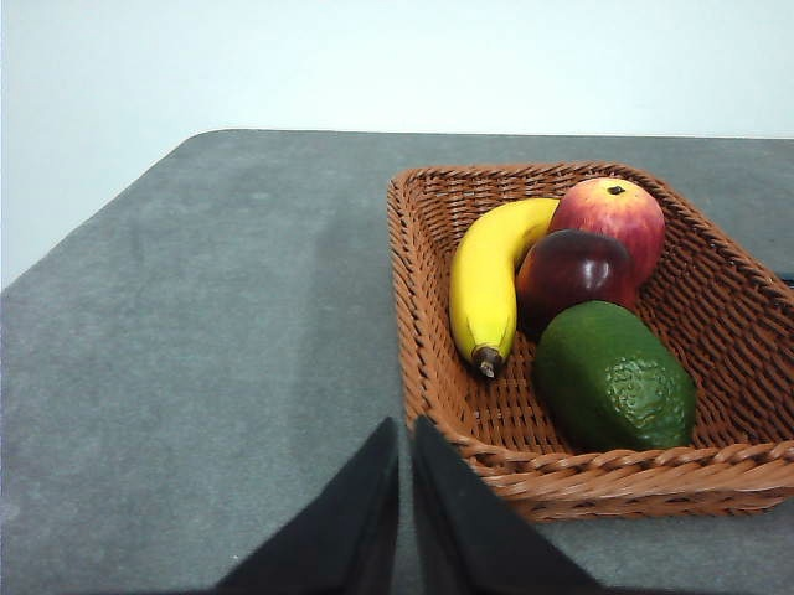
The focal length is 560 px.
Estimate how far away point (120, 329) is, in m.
0.36
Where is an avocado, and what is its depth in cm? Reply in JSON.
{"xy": [614, 378], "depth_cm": 23.8}
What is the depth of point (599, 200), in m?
0.34
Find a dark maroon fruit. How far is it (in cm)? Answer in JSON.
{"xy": [577, 274], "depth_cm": 30.0}
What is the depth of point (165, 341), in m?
0.35
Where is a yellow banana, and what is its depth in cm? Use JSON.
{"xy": [486, 280], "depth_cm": 32.0}
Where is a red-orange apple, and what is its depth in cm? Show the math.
Position in the image: (611, 215)
Edges: (572, 187), (656, 264)
Size in the image = sqrt((656 - 572)**2 + (264 - 187)**2) = 114 px
Real size ~ 6.9 cm
Depth = focal length * real size / size in the image = 560 * 6.9 / 114 = 33.9 cm
